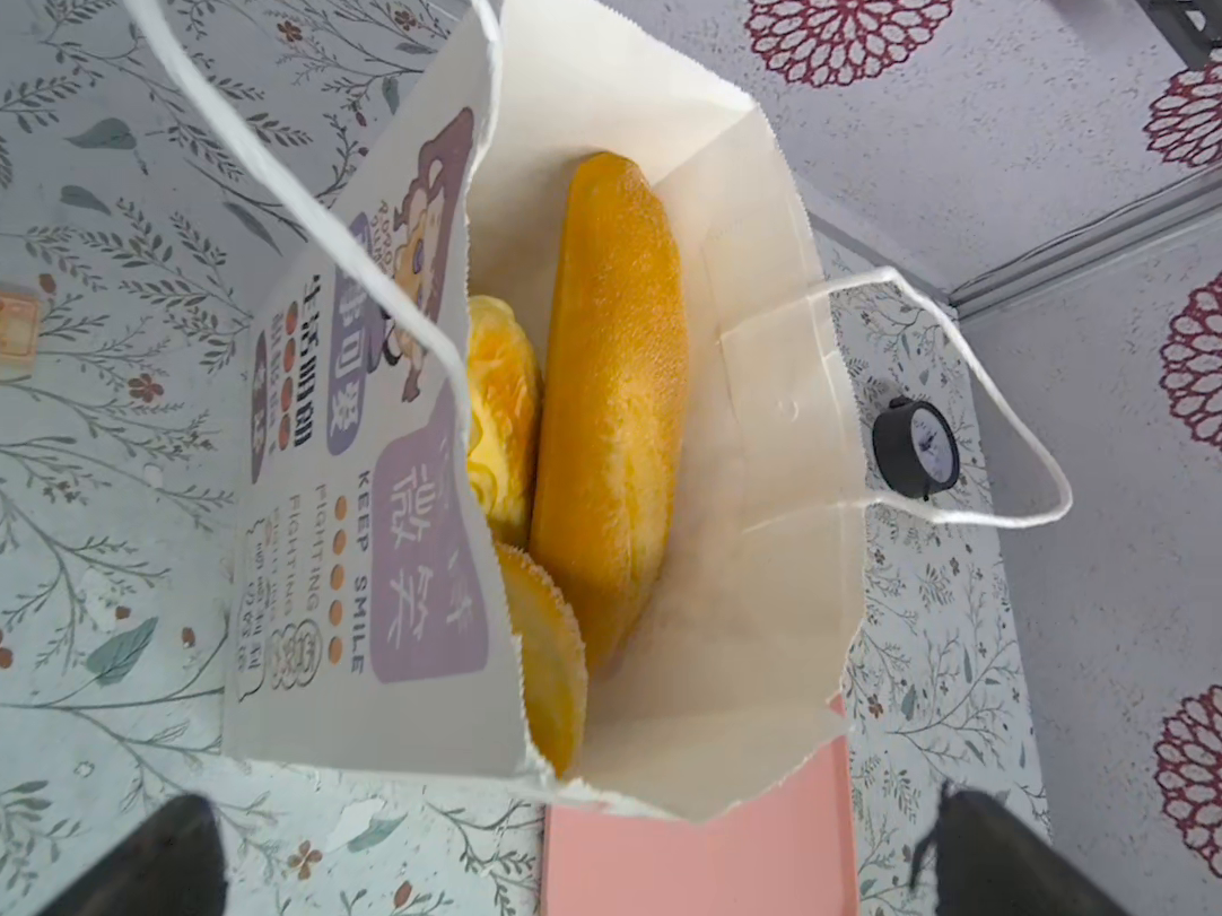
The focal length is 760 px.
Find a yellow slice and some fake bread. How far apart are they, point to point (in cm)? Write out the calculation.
Yellow slice: at (498, 350), depth ≈ 27.1 cm
Fake bread: at (619, 337), depth ≈ 26.2 cm
Difference in the image plane ≈ 4.3 cm
Depth difference = 27.1 - 26.2 = 0.9 cm
Total distance = sqrt(difference in the image plane^2 + depth difference^2) = sqrt(4.3^2 + 0.9^2) = 4.4 cm
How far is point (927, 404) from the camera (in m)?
0.733
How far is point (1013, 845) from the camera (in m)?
0.081
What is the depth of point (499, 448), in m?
0.266
